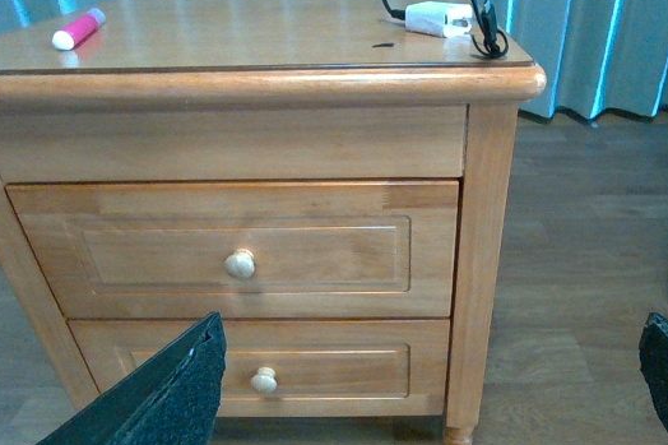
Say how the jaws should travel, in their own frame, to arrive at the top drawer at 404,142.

right: 0.3 inches, then down: 3.1 inches, then forward: 11.2 inches

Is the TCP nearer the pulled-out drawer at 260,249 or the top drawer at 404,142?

the top drawer

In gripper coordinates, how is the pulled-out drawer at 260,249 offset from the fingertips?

left: 4.5 inches, then down: 7.0 inches, then forward: 11.3 inches

